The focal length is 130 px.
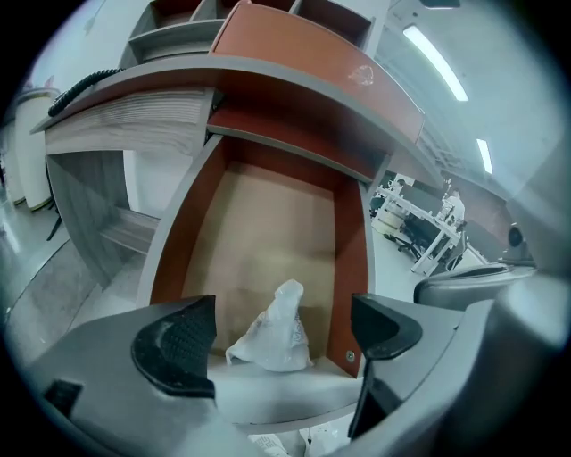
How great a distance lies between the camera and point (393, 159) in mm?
138

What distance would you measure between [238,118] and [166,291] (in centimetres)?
17.2

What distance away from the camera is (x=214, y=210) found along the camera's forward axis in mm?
147

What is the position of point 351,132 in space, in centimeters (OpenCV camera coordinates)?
(7.6, -10.7, 12.2)

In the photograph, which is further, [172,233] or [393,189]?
[393,189]

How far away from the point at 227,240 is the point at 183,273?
0.189ft

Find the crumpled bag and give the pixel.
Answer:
[272, 331]

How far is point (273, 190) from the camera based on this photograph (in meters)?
0.18

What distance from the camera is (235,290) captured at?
12.7cm

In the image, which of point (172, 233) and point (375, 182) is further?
point (375, 182)

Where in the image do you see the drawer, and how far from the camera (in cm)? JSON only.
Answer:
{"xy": [354, 258], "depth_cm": 14.0}

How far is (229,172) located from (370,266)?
206 millimetres

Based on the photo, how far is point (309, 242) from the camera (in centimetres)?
17.0

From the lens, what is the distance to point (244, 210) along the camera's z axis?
6.27 inches

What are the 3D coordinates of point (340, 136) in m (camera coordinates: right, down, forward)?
(0.066, -0.107, 0.133)

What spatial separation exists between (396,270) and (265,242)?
1985 mm

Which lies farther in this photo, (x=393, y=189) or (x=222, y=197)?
(x=393, y=189)

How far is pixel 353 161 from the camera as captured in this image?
141mm

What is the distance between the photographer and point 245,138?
0.12 metres
